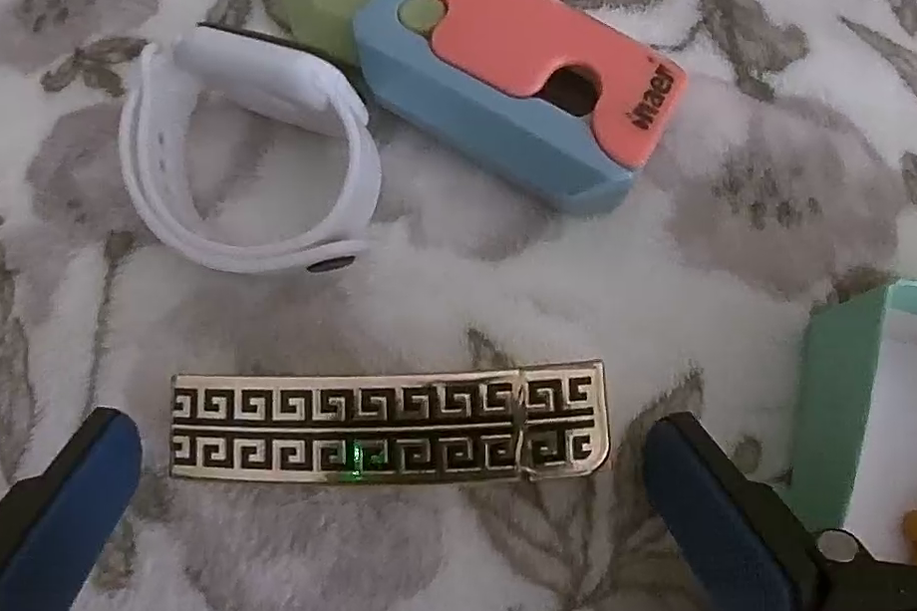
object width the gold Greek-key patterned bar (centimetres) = 2.1
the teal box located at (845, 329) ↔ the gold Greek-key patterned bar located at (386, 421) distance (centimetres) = 9.2
